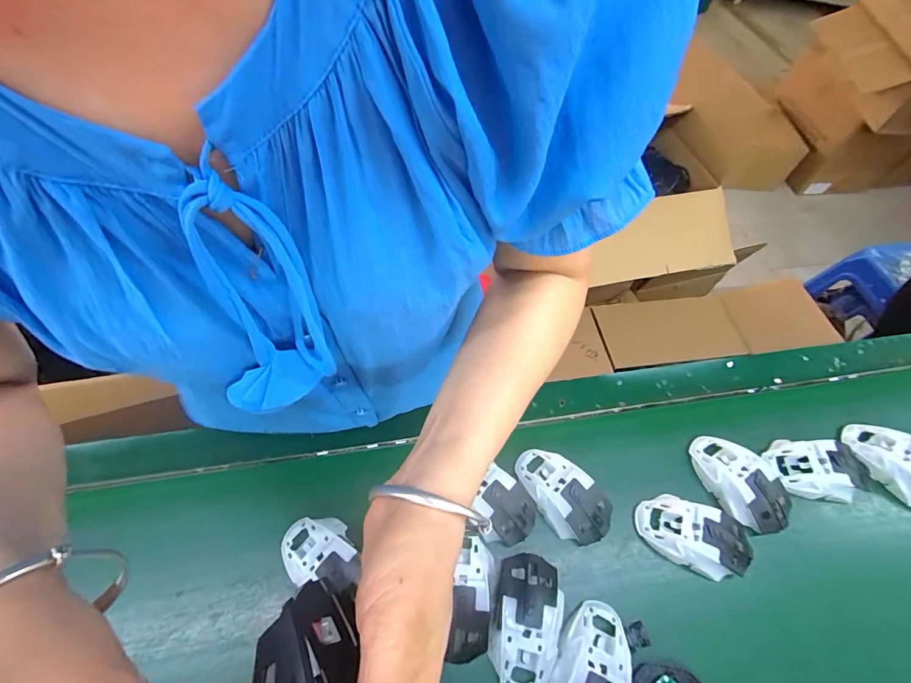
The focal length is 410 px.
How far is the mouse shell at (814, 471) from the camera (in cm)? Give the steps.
Edges: (761, 457), (864, 468)
Physical size ≈ 12.0 cm
Apparent size = sqrt((864 - 761)^2 + (468 - 457)^2) = 104 px
Depth = focal length * physical size / apparent size = 410 * 12.0 / 104 = 47.3 cm
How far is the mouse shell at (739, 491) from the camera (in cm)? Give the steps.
Edges: (695, 438), (785, 528)
Physical size ≈ 14.6 cm
Apparent size = sqrt((785 - 695)^2 + (528 - 438)^2) = 127 px
Depth = focal length * physical size / apparent size = 410 * 14.6 / 127 = 47.1 cm
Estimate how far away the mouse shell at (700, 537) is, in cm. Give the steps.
Edges: (635, 507), (751, 561)
Physical size ≈ 13.8 cm
Apparent size = sqrt((751 - 635)^2 + (561 - 507)^2) = 128 px
Depth = focal length * physical size / apparent size = 410 * 13.8 / 128 = 44.2 cm
